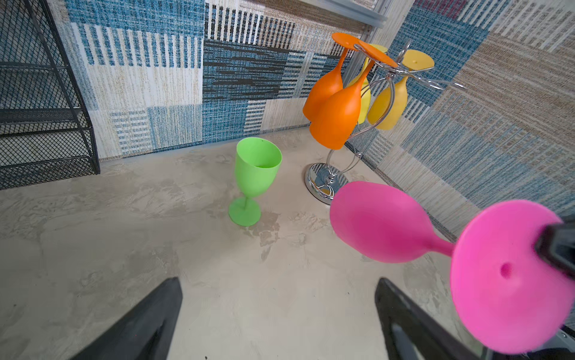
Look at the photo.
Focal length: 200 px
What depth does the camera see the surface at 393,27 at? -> ~65.0 centimetres
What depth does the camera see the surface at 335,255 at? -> ~46.2 centimetres
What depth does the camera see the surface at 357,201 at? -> ~21.7 centimetres
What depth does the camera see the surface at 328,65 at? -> ~71.6 centimetres
